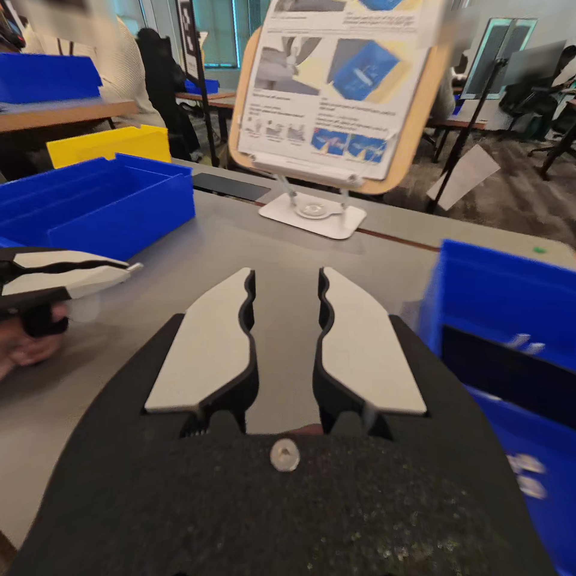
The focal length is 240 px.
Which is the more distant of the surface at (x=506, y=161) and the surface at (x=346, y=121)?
The surface at (x=506, y=161).
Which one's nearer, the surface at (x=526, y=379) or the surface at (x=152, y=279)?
The surface at (x=526, y=379).
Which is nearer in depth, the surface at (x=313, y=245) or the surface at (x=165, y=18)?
The surface at (x=313, y=245).
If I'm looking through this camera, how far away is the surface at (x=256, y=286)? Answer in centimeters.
About 39.1cm.
